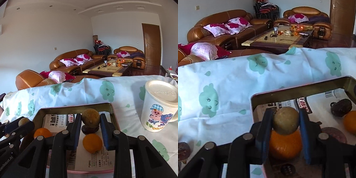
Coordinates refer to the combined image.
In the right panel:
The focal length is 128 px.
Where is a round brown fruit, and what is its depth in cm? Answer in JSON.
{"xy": [285, 120], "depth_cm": 10.2}
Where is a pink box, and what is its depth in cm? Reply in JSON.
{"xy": [301, 87], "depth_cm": 21.6}
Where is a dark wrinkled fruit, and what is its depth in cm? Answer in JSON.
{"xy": [341, 107], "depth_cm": 19.0}
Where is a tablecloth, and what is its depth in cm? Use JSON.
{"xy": [210, 83], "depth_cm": 22.2}
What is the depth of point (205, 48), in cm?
106.1
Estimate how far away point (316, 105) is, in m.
0.232
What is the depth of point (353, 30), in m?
3.771
